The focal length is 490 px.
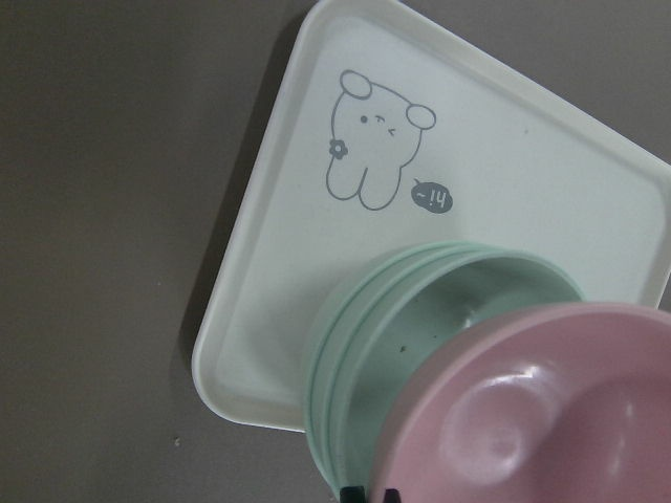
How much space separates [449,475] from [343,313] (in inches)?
3.42

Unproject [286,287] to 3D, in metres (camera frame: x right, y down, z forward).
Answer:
(-0.025, 0.017, 0.250)

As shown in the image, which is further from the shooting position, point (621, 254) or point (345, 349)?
point (621, 254)

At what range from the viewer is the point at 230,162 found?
230 millimetres

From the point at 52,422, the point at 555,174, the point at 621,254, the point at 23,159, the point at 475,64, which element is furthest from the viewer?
the point at 621,254

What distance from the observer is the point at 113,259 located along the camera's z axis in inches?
8.58

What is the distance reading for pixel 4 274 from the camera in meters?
0.203

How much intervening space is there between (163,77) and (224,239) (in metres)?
0.077

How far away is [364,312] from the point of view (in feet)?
0.760

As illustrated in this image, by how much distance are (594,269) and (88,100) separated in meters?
0.318

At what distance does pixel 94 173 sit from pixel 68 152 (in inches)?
0.50

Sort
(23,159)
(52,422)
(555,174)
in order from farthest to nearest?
(555,174)
(52,422)
(23,159)

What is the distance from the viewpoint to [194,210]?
0.228 metres

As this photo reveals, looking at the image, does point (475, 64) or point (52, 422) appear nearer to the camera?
point (52, 422)

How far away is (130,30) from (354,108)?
0.352ft

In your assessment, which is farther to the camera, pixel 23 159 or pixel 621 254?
pixel 621 254

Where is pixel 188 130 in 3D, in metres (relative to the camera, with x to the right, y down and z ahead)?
(-0.067, -0.056, 0.221)

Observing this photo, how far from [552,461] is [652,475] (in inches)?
1.58

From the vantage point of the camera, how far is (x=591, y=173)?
0.317 m

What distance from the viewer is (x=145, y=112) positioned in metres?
0.213

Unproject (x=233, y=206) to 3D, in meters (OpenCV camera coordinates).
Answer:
(-0.049, -0.023, 0.234)

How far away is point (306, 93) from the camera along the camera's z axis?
0.237 meters

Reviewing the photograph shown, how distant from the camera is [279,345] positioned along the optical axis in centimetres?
25.4
